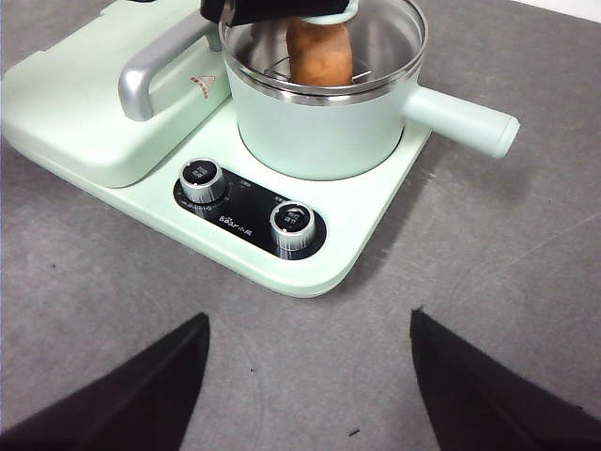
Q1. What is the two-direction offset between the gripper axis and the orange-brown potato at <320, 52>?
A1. 0.4 in to the right, 3.0 in up.

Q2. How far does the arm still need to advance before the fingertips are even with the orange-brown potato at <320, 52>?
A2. 9.6 in.

